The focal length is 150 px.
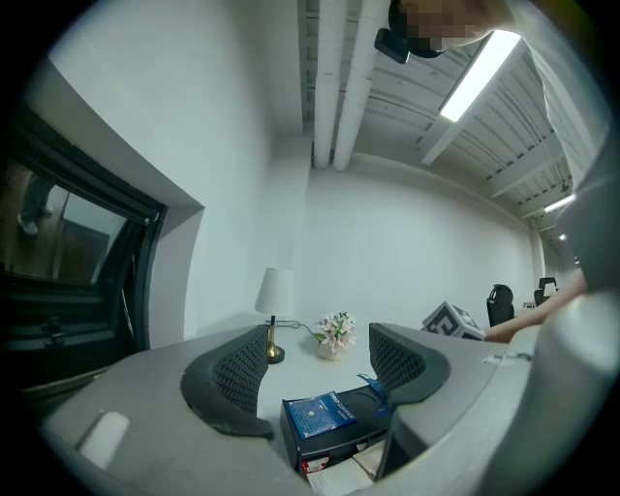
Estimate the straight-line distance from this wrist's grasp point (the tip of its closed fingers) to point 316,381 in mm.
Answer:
497

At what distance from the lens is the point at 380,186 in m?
1.430

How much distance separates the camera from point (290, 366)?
0.474 metres

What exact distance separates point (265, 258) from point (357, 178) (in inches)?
49.07

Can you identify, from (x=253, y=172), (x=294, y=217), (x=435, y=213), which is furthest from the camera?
(x=435, y=213)

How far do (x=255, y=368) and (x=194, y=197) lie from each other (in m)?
0.703

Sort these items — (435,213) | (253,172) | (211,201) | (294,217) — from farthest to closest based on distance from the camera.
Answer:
1. (435,213)
2. (294,217)
3. (253,172)
4. (211,201)

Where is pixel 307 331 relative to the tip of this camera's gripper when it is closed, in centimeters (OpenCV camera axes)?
(-3.0, 49.1, 76.8)

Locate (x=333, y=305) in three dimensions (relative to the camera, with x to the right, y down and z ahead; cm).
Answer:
(19.6, 49.4, 120.3)

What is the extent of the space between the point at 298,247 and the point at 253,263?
0.423m

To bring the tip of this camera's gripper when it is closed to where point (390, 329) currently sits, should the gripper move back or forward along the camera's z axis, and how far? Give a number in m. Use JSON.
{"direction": "back", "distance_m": 0.036}

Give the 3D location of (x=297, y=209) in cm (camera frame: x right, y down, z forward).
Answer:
(-11.3, -33.4, 122.8)

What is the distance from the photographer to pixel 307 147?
4.452 feet

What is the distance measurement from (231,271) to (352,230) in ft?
3.517

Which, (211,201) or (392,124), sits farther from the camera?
(392,124)

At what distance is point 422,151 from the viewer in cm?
133.0

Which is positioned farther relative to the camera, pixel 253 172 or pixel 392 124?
pixel 392 124

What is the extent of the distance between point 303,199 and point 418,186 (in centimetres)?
137.3

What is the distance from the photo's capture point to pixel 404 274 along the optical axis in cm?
125.2

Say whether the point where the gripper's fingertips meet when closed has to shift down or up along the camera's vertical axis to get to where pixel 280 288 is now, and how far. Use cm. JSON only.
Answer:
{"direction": "down", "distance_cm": 9.5}

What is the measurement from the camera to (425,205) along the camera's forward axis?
4.527ft

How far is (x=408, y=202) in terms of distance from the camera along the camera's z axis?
1388mm

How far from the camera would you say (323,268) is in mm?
1272

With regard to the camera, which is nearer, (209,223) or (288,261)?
(209,223)

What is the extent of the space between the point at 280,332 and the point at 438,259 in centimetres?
166.2

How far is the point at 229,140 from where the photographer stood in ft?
2.108

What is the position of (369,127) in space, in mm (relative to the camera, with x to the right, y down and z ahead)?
(681, -1413, 1347)
